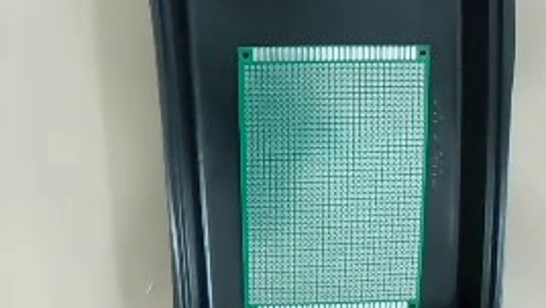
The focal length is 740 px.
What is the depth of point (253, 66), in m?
0.296
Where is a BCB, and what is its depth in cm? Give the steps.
Location: (335, 180)
Edges: (241, 182), (426, 182)
Apparent span = 426 - 241 = 185 px
Physical span ~ 8.0 cm
Distance = focal length * physical span / apparent span = 740 * 8.0 / 185 = 32.0 cm
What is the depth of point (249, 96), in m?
0.300
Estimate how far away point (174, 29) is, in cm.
26.9
